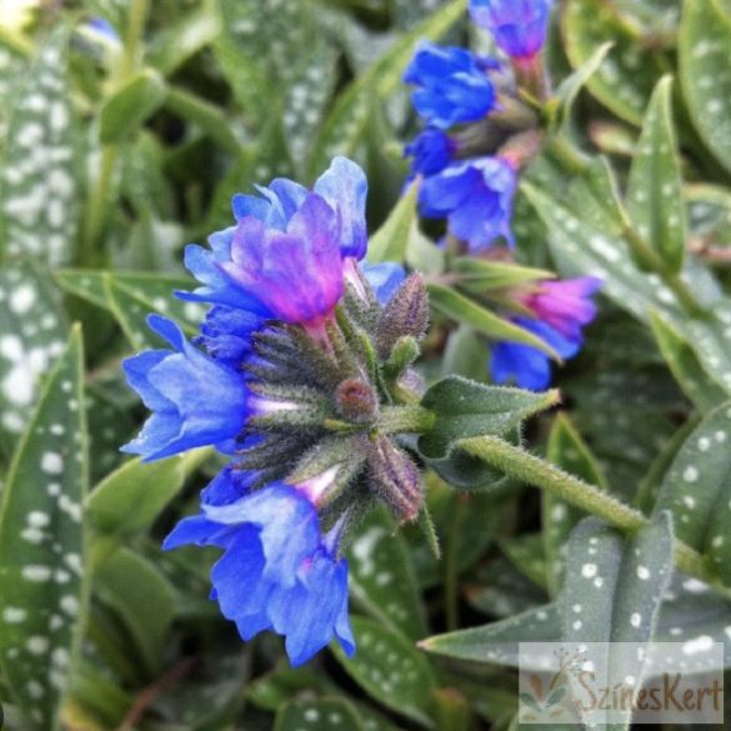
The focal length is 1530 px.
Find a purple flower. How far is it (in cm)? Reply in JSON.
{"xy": [276, 569], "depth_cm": 18.8}
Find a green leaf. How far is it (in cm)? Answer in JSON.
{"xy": [657, 181], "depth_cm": 29.9}
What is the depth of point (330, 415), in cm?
20.8
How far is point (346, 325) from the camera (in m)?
0.21
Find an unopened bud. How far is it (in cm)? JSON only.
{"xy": [395, 479], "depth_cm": 20.5}
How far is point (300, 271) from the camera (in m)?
0.20
